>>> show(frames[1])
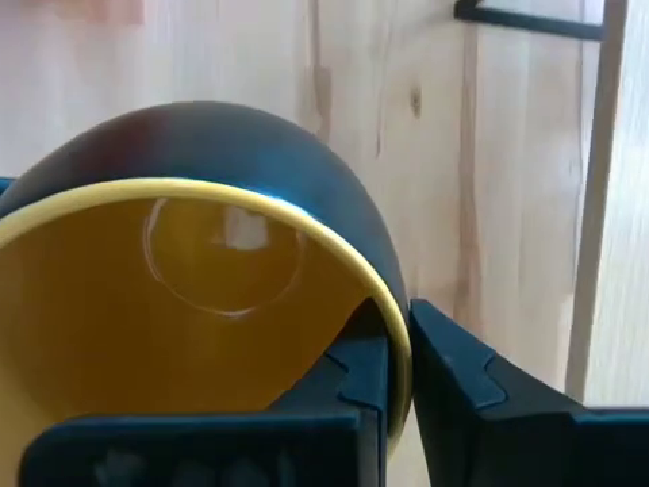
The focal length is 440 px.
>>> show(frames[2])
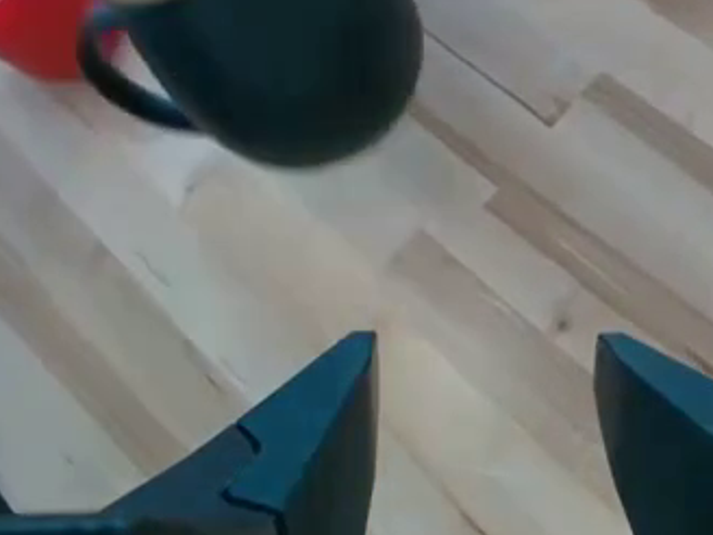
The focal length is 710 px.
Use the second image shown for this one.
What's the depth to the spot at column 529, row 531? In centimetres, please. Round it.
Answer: 34cm
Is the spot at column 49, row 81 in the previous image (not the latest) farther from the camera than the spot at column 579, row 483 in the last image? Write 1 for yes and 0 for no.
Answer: 0
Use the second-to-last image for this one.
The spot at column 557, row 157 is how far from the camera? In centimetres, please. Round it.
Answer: 33cm
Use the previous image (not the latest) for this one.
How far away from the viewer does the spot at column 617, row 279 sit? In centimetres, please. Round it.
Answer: 18cm
